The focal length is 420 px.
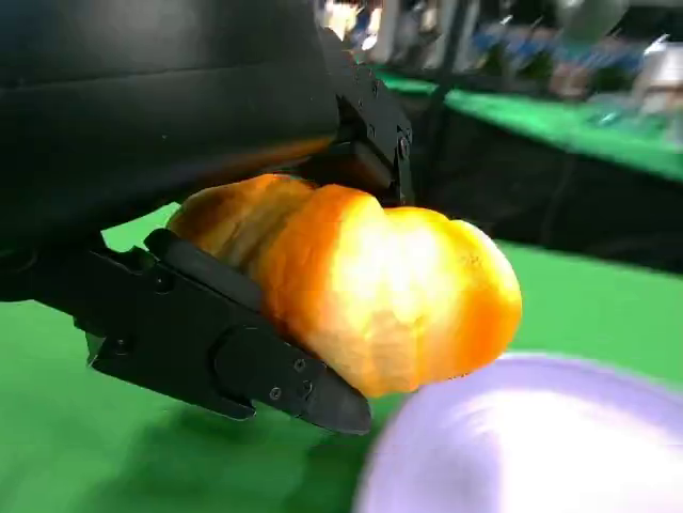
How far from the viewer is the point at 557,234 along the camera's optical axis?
0.754 m

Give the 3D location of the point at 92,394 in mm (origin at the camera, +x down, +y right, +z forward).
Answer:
(59, -110, 180)

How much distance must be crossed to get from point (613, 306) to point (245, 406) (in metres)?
0.333

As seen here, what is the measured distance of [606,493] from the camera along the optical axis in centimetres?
16.6

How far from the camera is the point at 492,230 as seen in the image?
828mm

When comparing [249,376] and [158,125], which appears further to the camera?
[249,376]

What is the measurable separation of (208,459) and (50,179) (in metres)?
0.138

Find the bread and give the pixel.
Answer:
(374, 282)

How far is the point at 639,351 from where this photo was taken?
274 millimetres

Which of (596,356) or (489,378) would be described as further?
(596,356)

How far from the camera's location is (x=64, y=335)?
21.2cm

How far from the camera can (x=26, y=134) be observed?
5.1 centimetres

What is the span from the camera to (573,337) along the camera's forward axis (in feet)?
0.919

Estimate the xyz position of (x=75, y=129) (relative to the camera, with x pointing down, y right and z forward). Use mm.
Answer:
(-17, -35, 54)

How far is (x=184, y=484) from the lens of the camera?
0.149 metres

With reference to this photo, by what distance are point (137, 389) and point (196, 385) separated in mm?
123

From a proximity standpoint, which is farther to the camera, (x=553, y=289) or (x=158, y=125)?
(x=553, y=289)

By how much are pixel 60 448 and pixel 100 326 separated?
119mm
